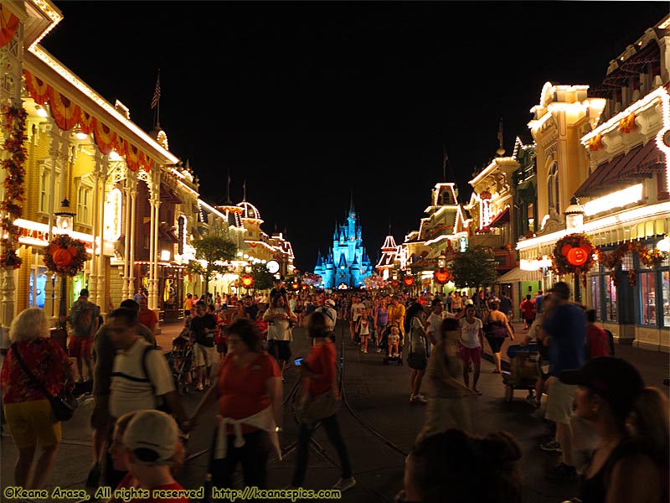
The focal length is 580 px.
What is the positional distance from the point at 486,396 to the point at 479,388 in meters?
0.87

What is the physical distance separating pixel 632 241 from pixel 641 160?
95.6 inches

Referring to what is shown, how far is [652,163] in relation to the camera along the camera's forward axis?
16.6m

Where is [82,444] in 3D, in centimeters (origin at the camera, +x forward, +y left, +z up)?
(757, 330, -252)

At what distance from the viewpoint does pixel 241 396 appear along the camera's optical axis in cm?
471

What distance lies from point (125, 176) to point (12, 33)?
13.2 metres

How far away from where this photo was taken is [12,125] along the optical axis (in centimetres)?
1198

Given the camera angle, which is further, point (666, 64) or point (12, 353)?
point (666, 64)

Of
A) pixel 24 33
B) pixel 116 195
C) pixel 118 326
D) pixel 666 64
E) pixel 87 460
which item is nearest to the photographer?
pixel 118 326

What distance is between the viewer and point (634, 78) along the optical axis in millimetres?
19281

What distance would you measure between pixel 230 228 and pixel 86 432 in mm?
60539

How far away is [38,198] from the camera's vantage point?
22.2m

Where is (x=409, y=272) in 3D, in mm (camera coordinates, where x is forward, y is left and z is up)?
(69312, -8967, -2555)

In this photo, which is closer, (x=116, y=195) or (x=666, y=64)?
(x=666, y=64)

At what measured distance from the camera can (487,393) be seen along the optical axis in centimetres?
1145

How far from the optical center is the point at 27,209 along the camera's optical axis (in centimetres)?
2119

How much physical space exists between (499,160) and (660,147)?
2229 cm

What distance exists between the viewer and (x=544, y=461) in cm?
670

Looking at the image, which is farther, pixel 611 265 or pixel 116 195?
pixel 116 195

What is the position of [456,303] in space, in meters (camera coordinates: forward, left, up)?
(25.80, -5.43, -2.29)

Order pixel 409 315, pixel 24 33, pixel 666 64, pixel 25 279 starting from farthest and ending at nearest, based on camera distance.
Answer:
pixel 25 279
pixel 666 64
pixel 24 33
pixel 409 315

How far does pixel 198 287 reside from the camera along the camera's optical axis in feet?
163

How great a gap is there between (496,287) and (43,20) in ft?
103
